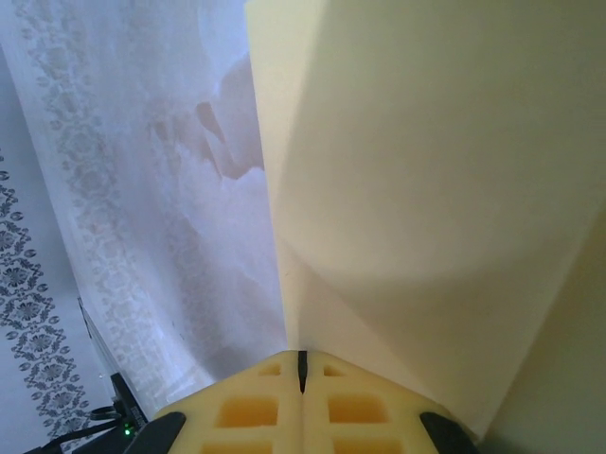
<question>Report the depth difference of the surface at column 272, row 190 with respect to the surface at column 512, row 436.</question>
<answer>0.031 metres</answer>
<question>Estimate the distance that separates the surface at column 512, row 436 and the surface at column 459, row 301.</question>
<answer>0.022 metres</answer>
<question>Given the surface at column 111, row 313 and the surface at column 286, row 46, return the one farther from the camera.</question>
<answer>the surface at column 111, row 313</answer>
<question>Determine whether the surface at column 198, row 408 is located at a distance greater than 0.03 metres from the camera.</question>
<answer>yep</answer>
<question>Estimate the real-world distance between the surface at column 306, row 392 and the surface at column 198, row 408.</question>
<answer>0.020 metres</answer>
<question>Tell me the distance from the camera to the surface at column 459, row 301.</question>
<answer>0.056 metres</answer>
